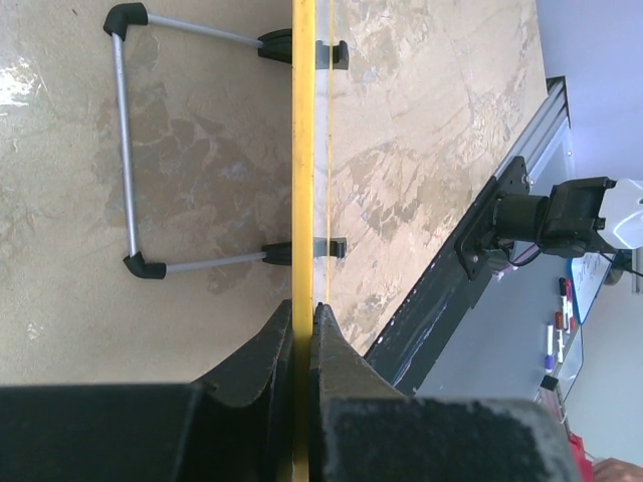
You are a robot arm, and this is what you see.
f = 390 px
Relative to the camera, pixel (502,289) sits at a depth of 60.7 cm.
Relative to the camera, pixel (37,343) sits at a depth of 21.4 cm.
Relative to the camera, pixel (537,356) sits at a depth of 76.3 cm.
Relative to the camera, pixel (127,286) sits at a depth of 24.2 cm.
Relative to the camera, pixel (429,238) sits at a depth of 46.1 cm.
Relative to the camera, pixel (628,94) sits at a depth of 60.6 cm.
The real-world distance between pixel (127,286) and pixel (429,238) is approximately 33.0 cm.
